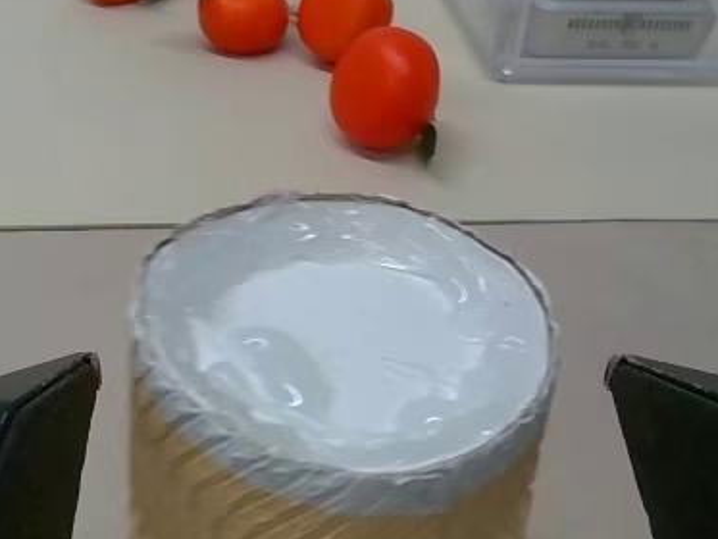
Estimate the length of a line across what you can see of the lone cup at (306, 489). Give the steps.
Real span ≈ 5.3 cm
Edges: (130, 485), (532, 496)
Span in pixels = sqrt((532 - 130)^2 + (496 - 485)^2) = 402 px
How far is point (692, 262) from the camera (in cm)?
24.7
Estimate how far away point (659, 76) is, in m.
0.352
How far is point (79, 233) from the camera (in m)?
0.254
